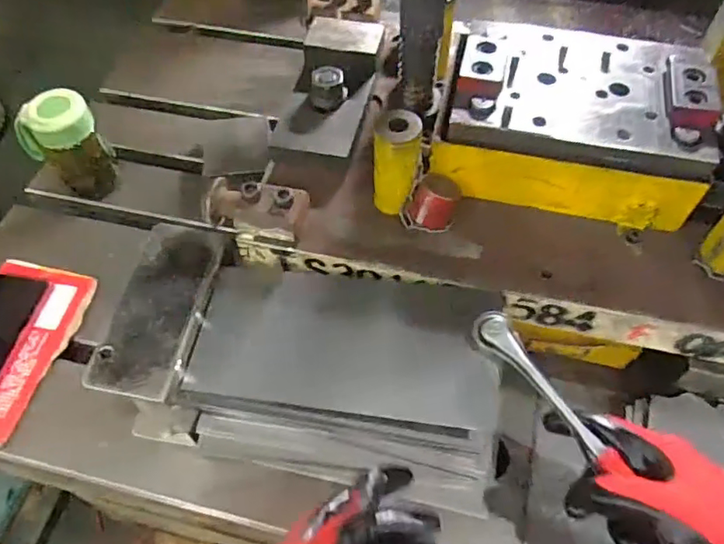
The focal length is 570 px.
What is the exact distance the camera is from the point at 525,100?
0.511 m

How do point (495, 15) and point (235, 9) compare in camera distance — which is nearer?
point (235, 9)

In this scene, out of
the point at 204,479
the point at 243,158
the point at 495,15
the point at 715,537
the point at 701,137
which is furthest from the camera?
the point at 495,15

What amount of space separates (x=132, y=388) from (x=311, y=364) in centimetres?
15.8

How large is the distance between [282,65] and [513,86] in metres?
0.494

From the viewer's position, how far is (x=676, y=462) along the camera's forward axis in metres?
0.365

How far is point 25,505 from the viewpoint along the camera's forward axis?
1.341 meters

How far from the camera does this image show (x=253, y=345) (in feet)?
1.755

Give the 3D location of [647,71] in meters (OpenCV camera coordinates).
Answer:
(0.263, -0.185, 0.530)

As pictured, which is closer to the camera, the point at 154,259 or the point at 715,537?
the point at 715,537

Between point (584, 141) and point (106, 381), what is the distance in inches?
17.38

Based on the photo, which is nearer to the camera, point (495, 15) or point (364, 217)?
point (364, 217)

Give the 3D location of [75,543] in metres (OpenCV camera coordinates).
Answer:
(-0.738, 0.700, 1.481)

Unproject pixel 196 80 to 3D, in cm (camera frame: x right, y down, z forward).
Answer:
(-25.3, -29.2, 87.5)

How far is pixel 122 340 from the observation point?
47.6 centimetres

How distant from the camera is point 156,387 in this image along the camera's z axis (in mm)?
463

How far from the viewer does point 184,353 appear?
19.08 inches

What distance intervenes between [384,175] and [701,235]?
0.981 feet

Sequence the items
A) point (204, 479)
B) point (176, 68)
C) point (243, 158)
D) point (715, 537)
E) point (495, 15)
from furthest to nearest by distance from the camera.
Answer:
point (495, 15)
point (176, 68)
point (243, 158)
point (204, 479)
point (715, 537)

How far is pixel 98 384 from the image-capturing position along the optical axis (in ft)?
1.505

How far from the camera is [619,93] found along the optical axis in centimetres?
51.7

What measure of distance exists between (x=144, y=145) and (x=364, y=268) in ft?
1.339

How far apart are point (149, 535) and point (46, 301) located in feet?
2.586
